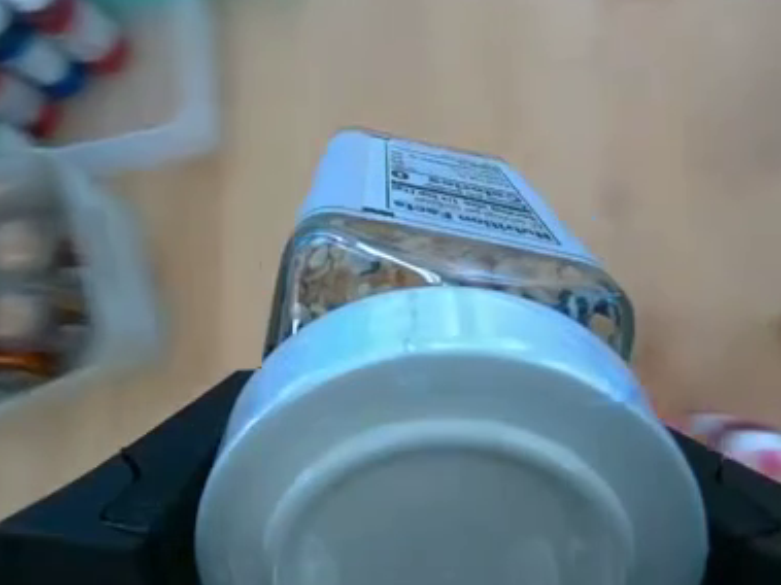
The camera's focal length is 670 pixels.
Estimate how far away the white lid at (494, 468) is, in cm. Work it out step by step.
Physical size ≈ 4.3 cm
Edges: (213, 468), (687, 468)
Size in pixels = 687 - 213 = 474 px
Distance from the camera = focal length * physical size / size in pixels = 670 * 4.3 / 474 = 6.1 cm
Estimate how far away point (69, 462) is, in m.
0.45
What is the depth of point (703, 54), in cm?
38.2
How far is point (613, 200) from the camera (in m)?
0.38
